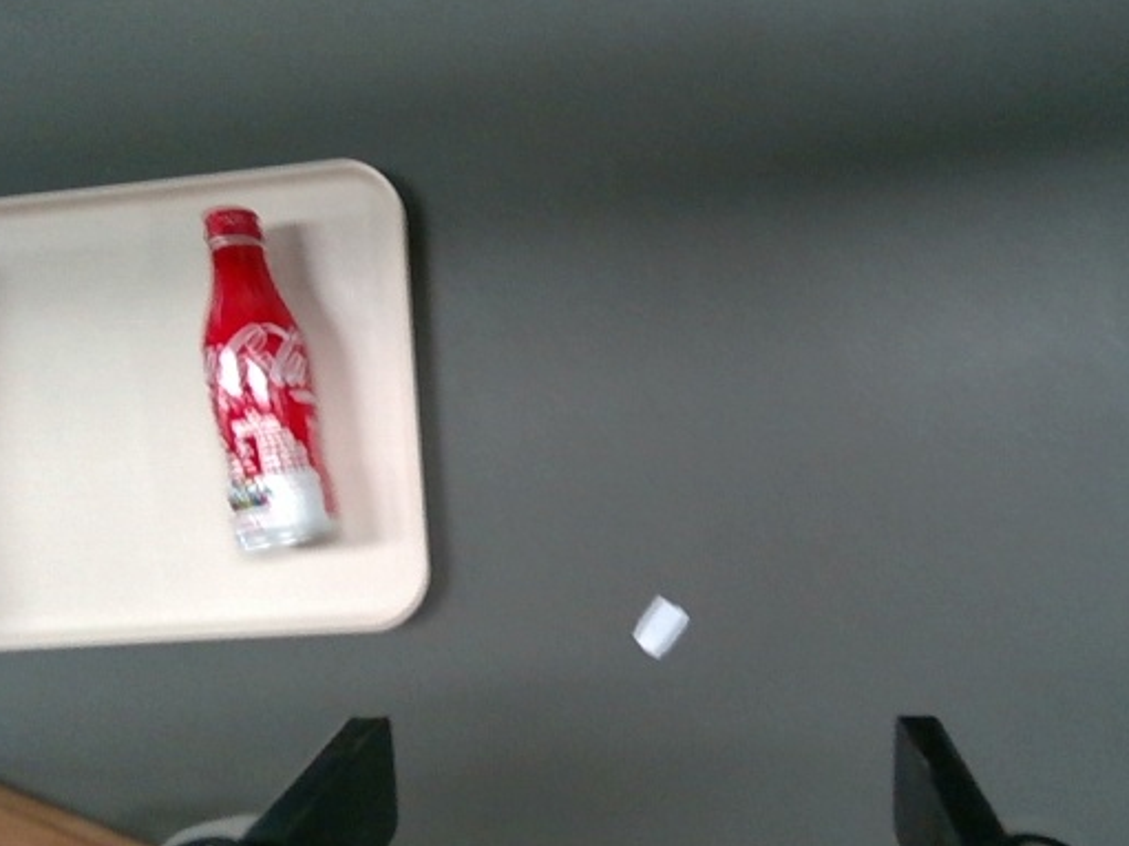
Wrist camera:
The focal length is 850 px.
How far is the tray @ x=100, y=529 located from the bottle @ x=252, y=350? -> 16.1 cm
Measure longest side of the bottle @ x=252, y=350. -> 19.0 cm
